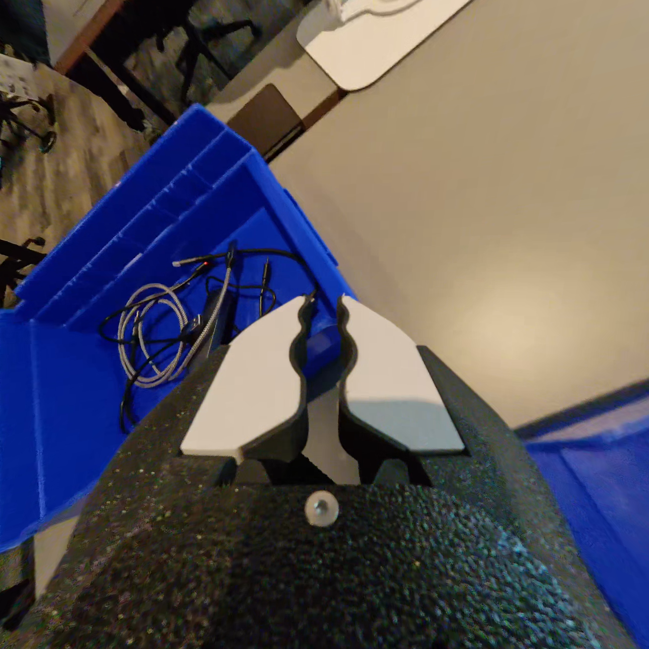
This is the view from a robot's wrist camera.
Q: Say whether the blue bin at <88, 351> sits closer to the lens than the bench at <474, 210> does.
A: nope
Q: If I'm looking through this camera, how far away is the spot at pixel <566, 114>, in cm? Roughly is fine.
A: 20 centimetres
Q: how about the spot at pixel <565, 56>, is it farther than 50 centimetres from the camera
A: nope
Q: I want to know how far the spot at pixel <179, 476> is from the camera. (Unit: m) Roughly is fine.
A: 0.06 metres
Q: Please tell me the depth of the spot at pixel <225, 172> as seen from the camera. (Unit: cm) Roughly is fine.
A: 25 centimetres
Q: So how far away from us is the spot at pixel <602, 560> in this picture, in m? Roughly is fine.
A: 0.11 metres
